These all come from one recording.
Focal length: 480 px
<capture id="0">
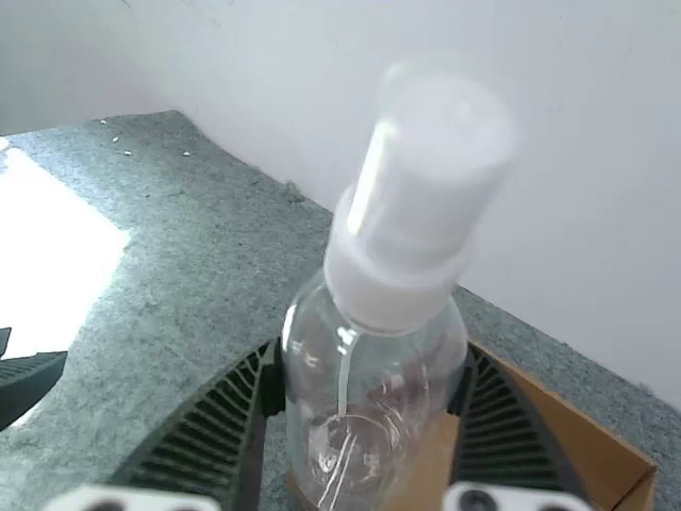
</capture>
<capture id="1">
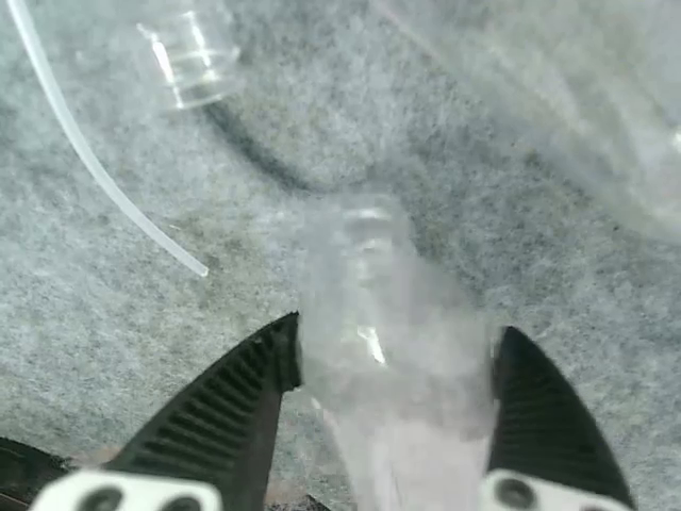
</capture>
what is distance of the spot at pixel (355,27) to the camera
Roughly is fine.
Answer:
10 centimeters
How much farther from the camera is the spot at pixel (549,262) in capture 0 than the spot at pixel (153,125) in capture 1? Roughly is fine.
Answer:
35 centimeters
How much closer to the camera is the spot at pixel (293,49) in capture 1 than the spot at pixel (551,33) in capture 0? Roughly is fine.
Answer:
28 centimeters
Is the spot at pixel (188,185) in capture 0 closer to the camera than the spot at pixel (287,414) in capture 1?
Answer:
no
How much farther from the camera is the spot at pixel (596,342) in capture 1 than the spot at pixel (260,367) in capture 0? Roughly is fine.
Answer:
3 centimeters
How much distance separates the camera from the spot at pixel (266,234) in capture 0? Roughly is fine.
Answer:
48 centimeters
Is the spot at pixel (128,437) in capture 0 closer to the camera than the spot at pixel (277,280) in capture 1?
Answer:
no
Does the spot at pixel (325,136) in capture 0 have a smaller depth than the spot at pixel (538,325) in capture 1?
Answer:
no
